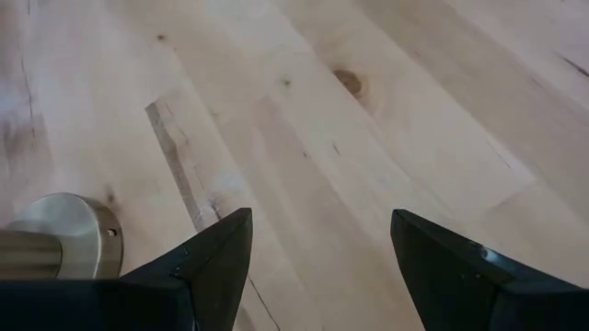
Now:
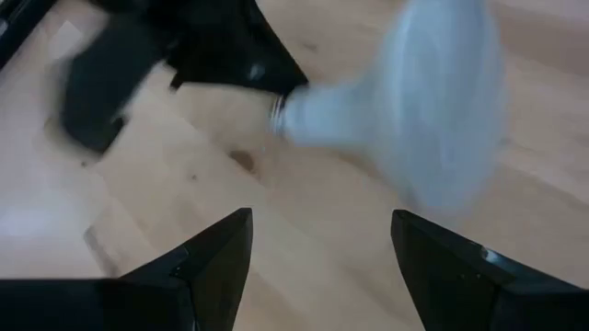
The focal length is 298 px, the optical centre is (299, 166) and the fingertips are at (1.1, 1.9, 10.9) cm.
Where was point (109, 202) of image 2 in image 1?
[179, 80]
